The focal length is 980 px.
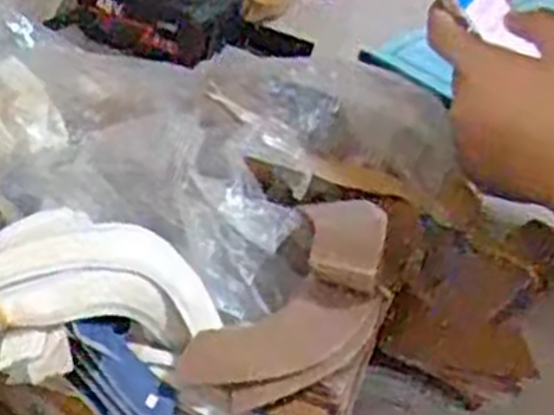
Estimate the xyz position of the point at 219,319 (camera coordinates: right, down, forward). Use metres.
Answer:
(-0.027, 0.054, 0.478)

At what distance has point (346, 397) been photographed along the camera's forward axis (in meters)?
0.467

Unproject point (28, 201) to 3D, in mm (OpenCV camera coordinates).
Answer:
(-129, -4, 505)

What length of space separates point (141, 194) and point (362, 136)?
19.2 centimetres

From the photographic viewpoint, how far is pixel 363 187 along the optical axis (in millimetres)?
557

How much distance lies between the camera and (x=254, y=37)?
0.777 meters

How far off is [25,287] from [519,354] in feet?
0.851

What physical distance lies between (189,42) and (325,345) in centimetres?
34.4

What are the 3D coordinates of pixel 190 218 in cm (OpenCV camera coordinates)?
(-4.3, 0.5, 48.7)

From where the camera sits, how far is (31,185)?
50.9cm

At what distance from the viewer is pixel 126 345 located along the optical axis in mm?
447

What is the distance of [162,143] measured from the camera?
0.503 metres

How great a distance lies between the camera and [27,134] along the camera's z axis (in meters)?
0.520

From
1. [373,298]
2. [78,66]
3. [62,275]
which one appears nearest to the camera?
[62,275]

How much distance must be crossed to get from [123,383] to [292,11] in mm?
523

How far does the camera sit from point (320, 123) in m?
0.623

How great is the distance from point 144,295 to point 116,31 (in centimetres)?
35.7

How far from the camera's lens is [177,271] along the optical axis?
46.1 centimetres

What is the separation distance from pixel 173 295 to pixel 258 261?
0.202 ft

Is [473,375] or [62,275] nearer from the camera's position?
[62,275]

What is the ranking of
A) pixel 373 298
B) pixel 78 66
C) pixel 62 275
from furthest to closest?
pixel 78 66, pixel 373 298, pixel 62 275
